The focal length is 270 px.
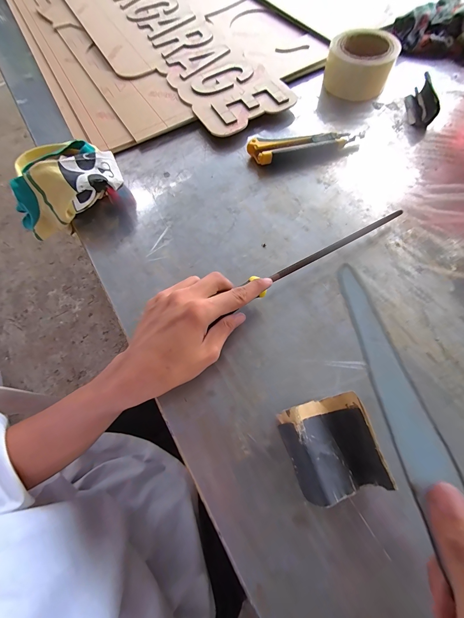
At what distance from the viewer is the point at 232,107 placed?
414 millimetres

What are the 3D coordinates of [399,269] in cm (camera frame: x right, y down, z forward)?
(19.5, -4.6, 31.0)

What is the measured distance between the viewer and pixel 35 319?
118.9 cm

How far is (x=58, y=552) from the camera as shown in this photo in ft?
0.816

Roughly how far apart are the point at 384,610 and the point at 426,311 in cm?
25.8

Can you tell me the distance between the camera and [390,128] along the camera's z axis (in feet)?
1.327

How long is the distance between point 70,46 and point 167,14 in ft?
0.680

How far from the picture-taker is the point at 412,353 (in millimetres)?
271

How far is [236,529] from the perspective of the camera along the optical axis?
8.83 inches

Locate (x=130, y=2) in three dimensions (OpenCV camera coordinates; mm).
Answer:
(-219, -665, 579)

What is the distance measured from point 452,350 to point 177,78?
0.573m

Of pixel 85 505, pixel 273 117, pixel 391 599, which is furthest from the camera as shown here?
pixel 273 117

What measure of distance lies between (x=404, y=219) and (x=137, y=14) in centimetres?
68.3

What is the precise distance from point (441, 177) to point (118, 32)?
65.6 cm

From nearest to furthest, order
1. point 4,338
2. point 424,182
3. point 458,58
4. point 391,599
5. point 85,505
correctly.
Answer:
point 391,599, point 85,505, point 424,182, point 458,58, point 4,338

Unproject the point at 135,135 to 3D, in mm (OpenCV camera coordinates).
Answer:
(-149, -268, 412)

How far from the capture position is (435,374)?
262mm

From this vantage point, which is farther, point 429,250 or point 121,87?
point 121,87

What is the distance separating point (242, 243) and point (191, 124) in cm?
24.1

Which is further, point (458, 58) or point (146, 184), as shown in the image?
point (458, 58)

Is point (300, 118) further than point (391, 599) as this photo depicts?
Yes

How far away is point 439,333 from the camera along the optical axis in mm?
278

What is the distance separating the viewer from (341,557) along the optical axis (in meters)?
0.214
